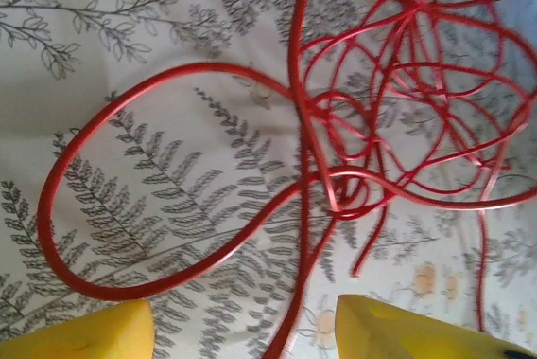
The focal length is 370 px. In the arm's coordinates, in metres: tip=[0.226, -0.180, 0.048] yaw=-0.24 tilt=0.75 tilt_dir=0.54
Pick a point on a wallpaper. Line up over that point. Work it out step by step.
Wallpaper: pixel (42, 37)
Spot straight below the gripper: (188, 289)
Error right in the picture ≈ -0.044 m
Error up in the picture ≈ 0.074 m
Picture right, in the arm's axes = (cos(yaw), sin(yaw)) = (cos(-0.24), sin(-0.24)) = (0.971, -0.238)
Picture up, in the arm's axes = (-sin(yaw), cos(yaw)) = (0.238, 0.971)
Move = error right × picture right + error up × picture up = -0.044 × (0.971, -0.238) + 0.074 × (0.238, 0.971) = (-0.025, 0.082) m
New position = tip + move = (0.226, -0.180) + (-0.025, 0.082) = (0.201, -0.098) m
Distance to move = √((-0.025)² + 0.082²) = 0.086 m
Lined up before moving (within 0.02 m)? 0.086 ≥ 0.02, so no
